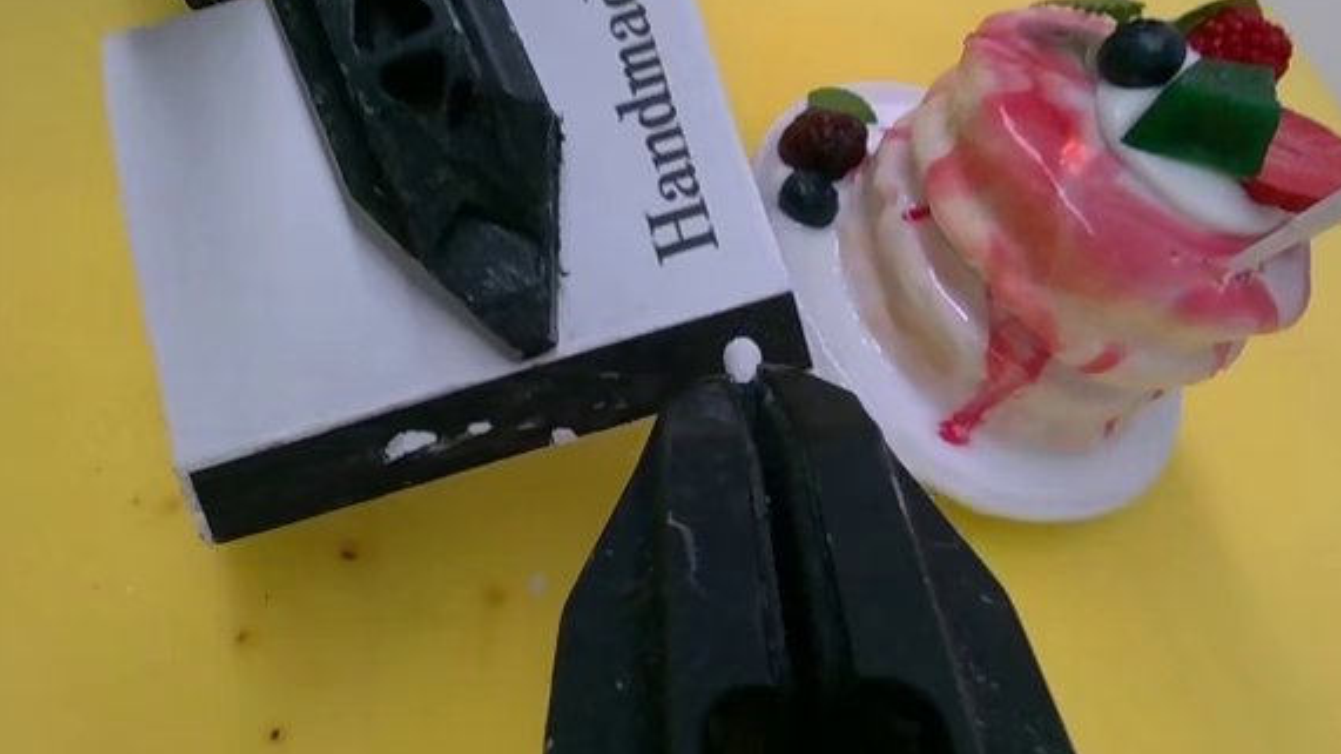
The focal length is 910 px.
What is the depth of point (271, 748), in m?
0.132
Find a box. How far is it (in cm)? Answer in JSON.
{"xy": [329, 384], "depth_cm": 11.5}
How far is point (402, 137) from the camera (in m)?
0.112
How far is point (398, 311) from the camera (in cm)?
11.7
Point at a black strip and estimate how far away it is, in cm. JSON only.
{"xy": [607, 388], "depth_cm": 11.9}
